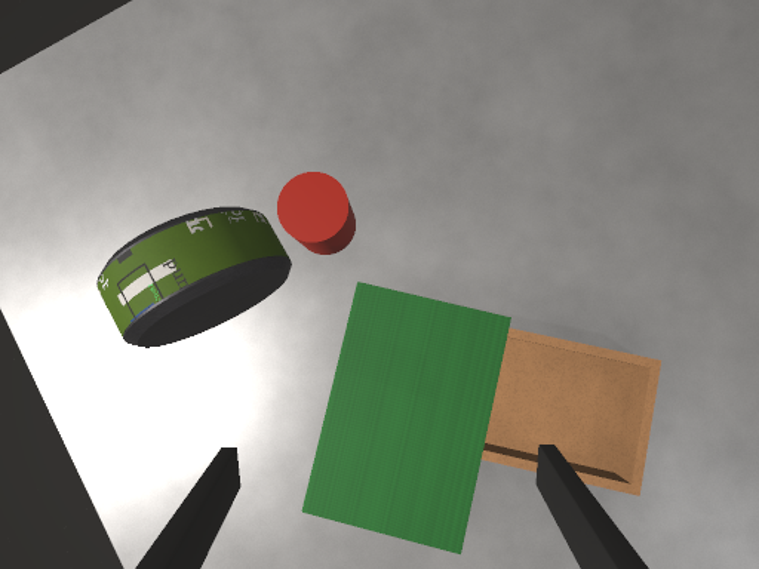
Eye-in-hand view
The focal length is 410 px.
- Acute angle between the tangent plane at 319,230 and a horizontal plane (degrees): 0 degrees
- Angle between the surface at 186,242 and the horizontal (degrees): 21 degrees
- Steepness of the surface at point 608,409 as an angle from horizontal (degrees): 0 degrees
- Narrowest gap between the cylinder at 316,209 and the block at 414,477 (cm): 3 cm
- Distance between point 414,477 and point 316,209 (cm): 13 cm
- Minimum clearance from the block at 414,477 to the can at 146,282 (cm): 4 cm
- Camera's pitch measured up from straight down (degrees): 5 degrees
